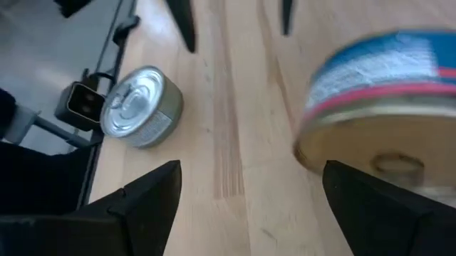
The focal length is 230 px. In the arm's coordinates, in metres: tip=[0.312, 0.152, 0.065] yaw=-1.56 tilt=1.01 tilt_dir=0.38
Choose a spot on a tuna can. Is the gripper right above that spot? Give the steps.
Tuna can: at (143, 106)
Where the gripper would land: (290, 197)
Gap right in the picture: about -0.118 m
Gap up in the picture: about 0.092 m
Picture right, in the arm's axes = (cos(yaw), sin(yaw)) = (cos(-1.56), sin(-1.56)) = (0.011, -1.000)
Picture up, in the arm's axes = (-sin(yaw), cos(yaw)) = (1.000, 0.011)
Move = gap right * picture right + gap up * picture up = -0.118 * (0.011, -1.000) + 0.092 * (1.000, 0.011) = (0.091, 0.119) m
New position = tip + move = (0.312, 0.152) + (0.091, 0.119) = (0.403, 0.271) m
Distance to move = sqrt(0.091^2 + 0.119^2) = 0.150 m
Lined up (within 0.02 m)? 0.150 >= 0.02, so no
